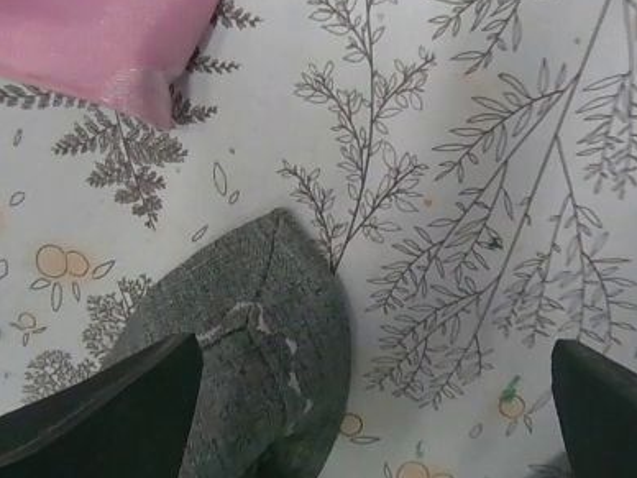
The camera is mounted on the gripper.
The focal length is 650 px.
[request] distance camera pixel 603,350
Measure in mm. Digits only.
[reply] 180
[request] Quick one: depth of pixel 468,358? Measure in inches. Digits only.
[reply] 7.4
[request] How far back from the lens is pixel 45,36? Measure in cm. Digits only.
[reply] 15.2
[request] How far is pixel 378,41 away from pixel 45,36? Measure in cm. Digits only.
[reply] 7.6
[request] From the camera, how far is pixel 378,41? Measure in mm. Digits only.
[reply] 159
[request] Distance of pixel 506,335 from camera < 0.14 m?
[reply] No
